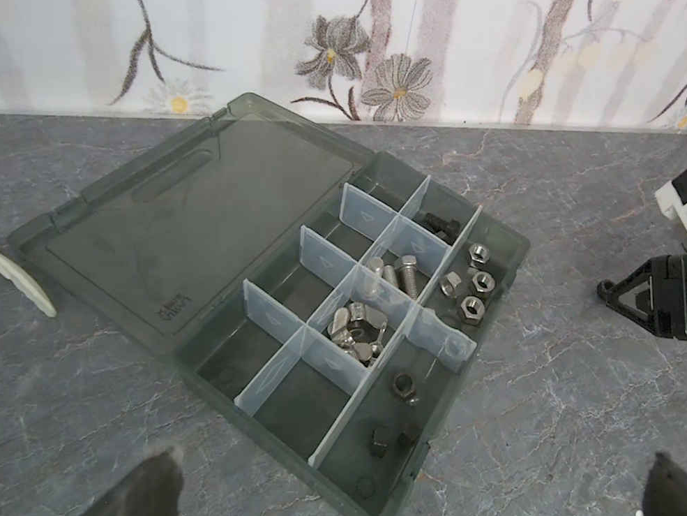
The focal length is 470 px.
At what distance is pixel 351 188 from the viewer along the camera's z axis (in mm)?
477

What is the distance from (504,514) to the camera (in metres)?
0.38

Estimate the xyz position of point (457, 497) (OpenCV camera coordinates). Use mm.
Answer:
(94, 176, 381)

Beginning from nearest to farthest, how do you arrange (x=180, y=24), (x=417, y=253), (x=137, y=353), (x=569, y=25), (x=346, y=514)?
(x=346, y=514) < (x=137, y=353) < (x=417, y=253) < (x=180, y=24) < (x=569, y=25)

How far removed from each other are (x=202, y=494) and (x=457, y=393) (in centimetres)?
20.3

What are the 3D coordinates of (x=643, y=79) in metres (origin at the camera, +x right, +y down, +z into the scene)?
(0.490, -0.272, 0.679)

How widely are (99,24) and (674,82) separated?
2.734ft

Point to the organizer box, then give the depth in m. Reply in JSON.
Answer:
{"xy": [188, 232], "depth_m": 0.490}

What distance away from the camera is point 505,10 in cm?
56.9

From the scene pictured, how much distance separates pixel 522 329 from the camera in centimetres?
47.2

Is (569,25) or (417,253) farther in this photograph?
(569,25)

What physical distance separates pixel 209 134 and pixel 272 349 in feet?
0.89

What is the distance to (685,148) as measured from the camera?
700 millimetres

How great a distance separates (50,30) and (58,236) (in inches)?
8.77

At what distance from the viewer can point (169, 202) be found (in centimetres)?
50.9

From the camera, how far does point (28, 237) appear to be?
1.530ft

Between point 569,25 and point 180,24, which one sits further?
point 569,25

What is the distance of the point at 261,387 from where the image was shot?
0.38 metres
